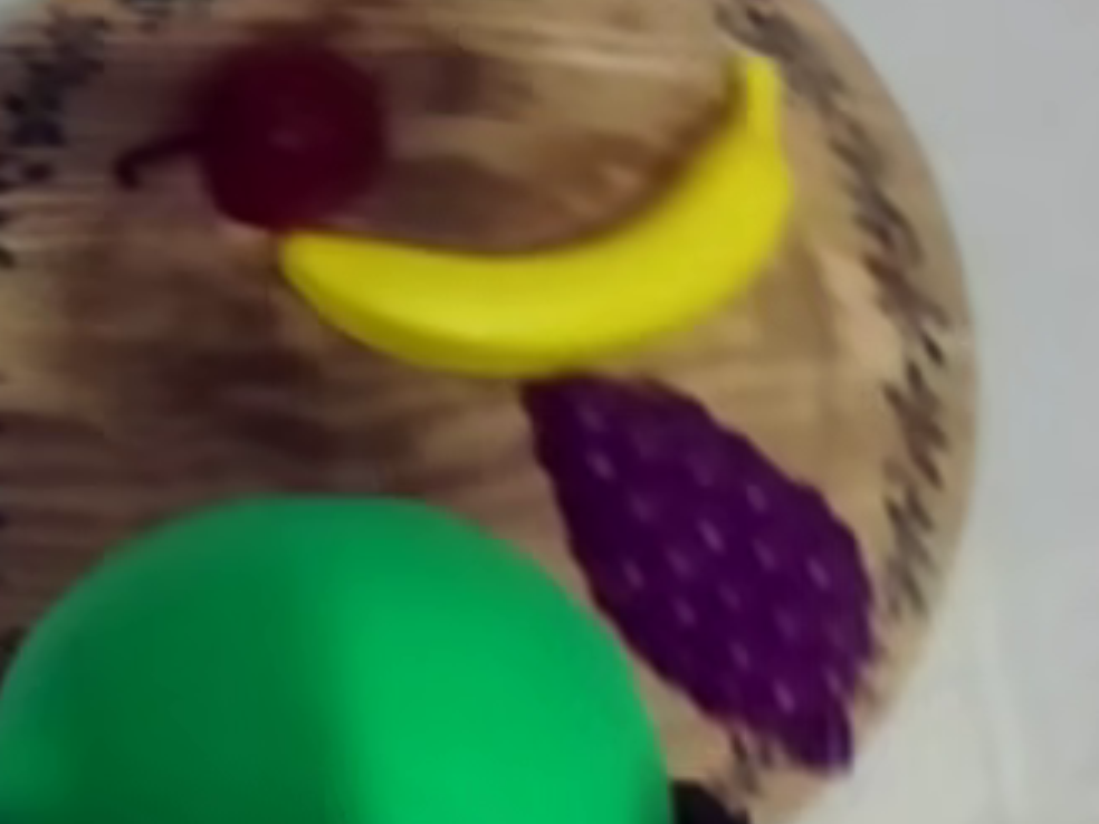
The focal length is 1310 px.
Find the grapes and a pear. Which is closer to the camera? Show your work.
Grapes: pixel (722, 551), depth ≈ 31.0 cm
Pear: pixel (316, 775), depth ≈ 9.5 cm
Comparison: 9.5 < 31.0
Answer: pear
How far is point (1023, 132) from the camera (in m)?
0.37
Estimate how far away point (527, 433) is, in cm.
34.2
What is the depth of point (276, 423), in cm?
32.7
